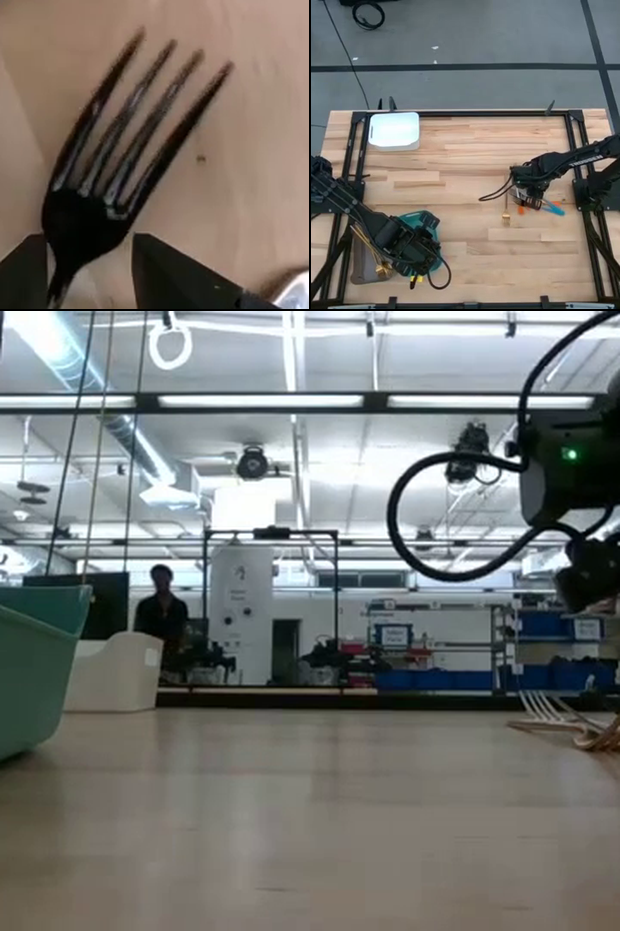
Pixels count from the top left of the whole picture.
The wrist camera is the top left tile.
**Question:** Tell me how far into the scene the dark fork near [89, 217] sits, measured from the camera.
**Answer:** From the viewpoint of this photo, the dark fork near [89, 217] is 10.5 cm away.

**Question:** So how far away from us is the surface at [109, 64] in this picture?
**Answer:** From the lens, the surface at [109, 64] is about 9.8 cm away.

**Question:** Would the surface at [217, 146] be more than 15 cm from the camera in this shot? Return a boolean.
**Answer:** False

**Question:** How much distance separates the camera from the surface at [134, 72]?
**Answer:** The surface at [134, 72] appears at a camera distance of 10.1 cm.

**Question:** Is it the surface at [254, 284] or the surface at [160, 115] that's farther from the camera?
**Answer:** Looking at the surface at [254, 284] and the surface at [160, 115], the one further back is the surface at [254, 284].

